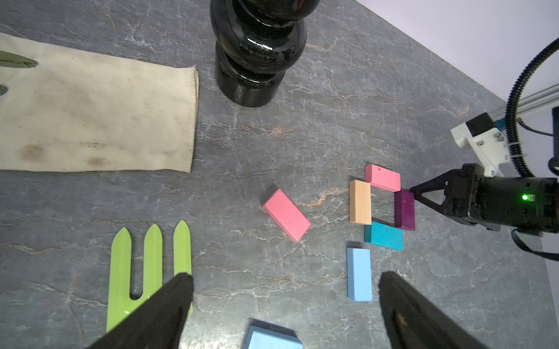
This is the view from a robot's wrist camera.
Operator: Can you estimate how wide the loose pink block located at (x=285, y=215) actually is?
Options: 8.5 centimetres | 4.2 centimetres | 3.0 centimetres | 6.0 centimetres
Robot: 3.0 centimetres
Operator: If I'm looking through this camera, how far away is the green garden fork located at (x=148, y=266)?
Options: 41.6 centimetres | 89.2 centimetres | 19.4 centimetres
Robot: 19.4 centimetres
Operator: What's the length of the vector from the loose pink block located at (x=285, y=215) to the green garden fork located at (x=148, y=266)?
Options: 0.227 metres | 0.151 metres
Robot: 0.151 metres
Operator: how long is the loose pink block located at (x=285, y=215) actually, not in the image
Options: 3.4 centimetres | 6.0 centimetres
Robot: 6.0 centimetres
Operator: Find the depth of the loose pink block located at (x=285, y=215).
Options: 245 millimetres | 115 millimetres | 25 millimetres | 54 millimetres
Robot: 245 millimetres
